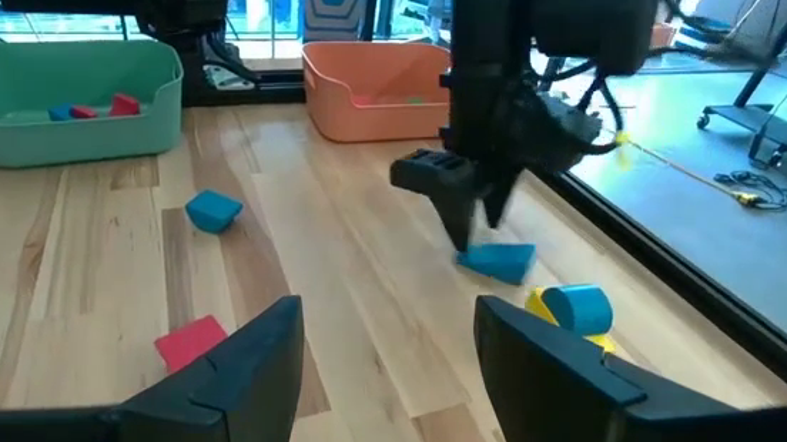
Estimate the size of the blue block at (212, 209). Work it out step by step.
Real size ≈ 3.5 cm
Opposite edges: (196, 226), (225, 197)
Size in the image = √((225 − 196)² + (226 − 197)²) = 41 px
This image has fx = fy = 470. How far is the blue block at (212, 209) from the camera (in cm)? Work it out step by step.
Distance = focal length × real size ÷ size in the image = 470 × 3.5 ÷ 41 = 40.1 cm
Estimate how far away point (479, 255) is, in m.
0.39
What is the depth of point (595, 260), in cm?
42.0
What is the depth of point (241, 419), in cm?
6.5
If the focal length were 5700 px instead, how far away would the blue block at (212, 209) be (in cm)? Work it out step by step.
Distance = focal length × real size ÷ size in the image = 5700 × 3.5 ÷ 41 = 486.6 cm
